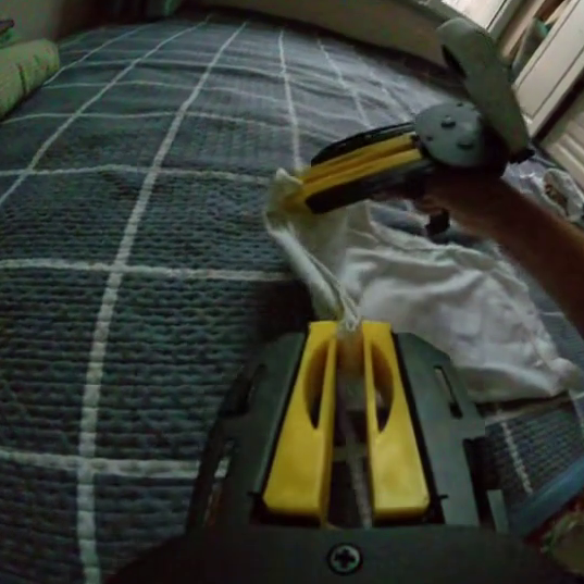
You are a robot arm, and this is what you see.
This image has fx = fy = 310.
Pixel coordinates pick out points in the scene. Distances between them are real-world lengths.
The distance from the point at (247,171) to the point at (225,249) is 14.1 cm.
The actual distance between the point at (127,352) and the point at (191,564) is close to 19.6 cm.
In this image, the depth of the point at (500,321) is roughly 34.6 cm.
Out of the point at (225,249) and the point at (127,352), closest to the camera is the point at (127,352).
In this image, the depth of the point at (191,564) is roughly 4.2 cm.
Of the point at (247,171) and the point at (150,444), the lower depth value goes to the point at (150,444).
